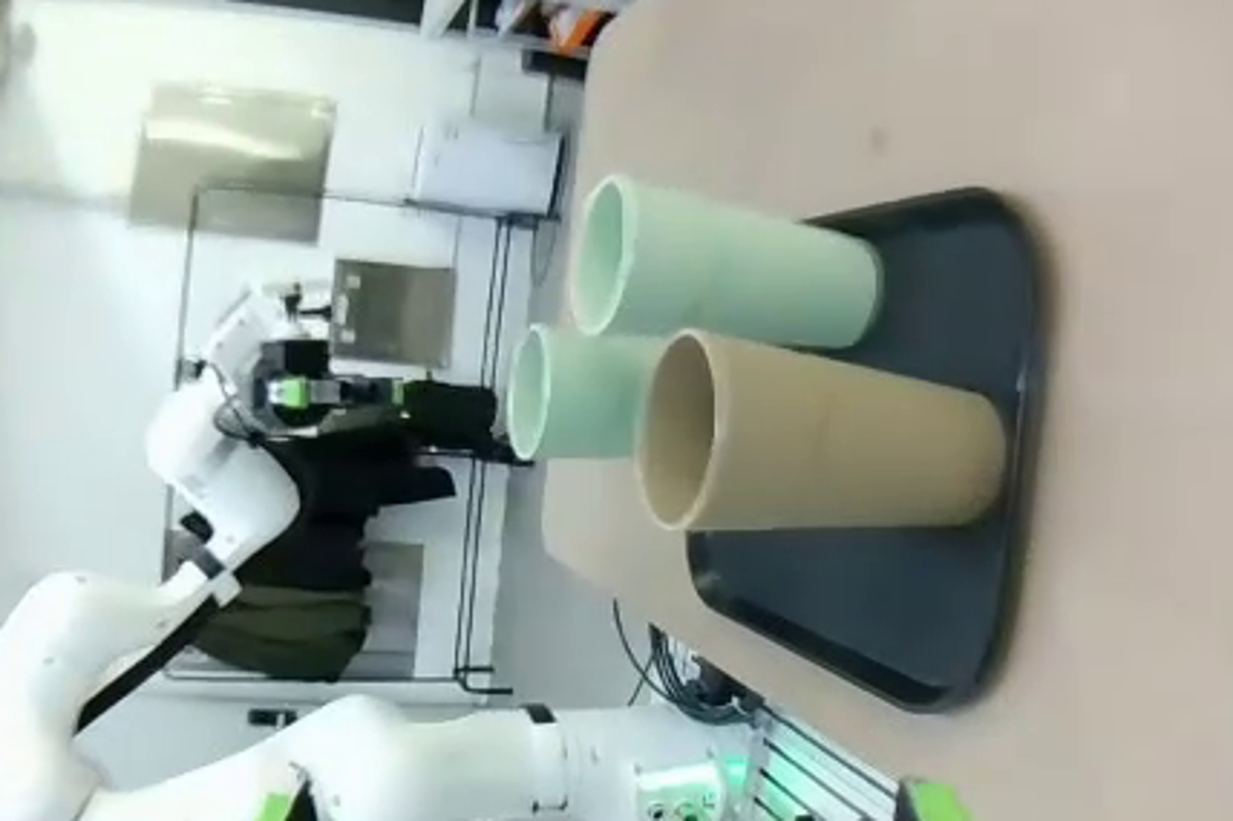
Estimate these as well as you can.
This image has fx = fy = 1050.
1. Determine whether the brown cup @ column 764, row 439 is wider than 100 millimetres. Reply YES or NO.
NO
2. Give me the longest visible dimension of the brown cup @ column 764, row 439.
Maybe 169 millimetres.
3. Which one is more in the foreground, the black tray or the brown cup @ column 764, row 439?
Looks like the brown cup.
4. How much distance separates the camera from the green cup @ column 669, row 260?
It's roughly 514 millimetres from the lens.
